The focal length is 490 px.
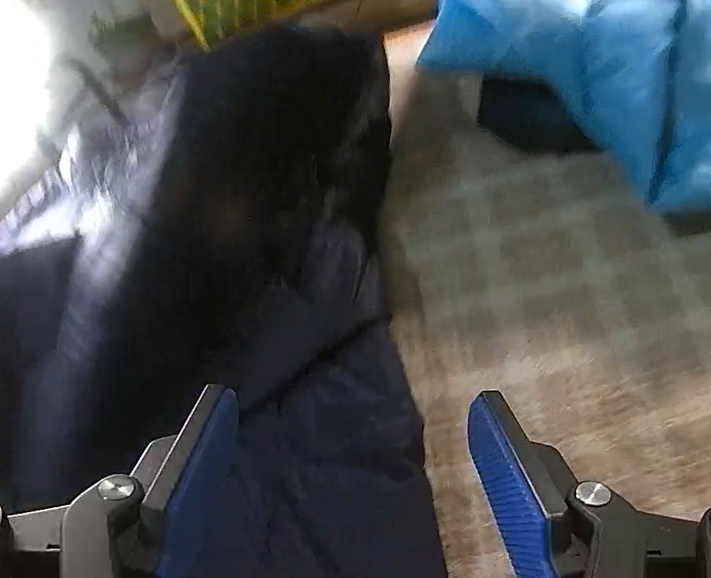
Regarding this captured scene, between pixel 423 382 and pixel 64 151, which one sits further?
pixel 64 151

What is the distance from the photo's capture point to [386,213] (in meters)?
0.277

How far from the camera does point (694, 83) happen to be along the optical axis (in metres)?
0.161

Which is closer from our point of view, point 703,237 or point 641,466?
point 641,466

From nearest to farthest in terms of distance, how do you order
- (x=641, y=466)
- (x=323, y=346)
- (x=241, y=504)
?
(x=641, y=466) < (x=241, y=504) < (x=323, y=346)

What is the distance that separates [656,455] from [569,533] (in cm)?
11.6

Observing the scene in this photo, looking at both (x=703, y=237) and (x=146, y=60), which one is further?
(x=146, y=60)

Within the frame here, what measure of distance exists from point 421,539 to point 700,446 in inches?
4.44

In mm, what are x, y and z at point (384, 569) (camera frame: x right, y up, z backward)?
(10, -100, -154)

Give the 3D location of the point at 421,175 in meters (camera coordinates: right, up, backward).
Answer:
(0.040, 0.067, -0.286)

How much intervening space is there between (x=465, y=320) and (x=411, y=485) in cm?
8.0

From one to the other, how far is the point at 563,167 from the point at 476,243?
7.2cm

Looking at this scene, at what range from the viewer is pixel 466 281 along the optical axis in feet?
0.761

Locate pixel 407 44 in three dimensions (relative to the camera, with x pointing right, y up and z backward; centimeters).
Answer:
(4.8, 21.6, -39.8)

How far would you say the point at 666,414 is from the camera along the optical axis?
0.161 meters

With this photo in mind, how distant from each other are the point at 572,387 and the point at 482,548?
7.3 centimetres

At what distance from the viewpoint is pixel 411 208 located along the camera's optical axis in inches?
10.70

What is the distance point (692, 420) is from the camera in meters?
0.155

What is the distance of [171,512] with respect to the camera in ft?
0.245

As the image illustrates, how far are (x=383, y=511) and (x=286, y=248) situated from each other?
5.40 inches

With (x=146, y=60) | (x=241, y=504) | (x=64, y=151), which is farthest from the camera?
(x=146, y=60)

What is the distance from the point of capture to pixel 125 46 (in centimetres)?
90.5

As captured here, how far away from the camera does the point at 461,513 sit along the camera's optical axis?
170 millimetres
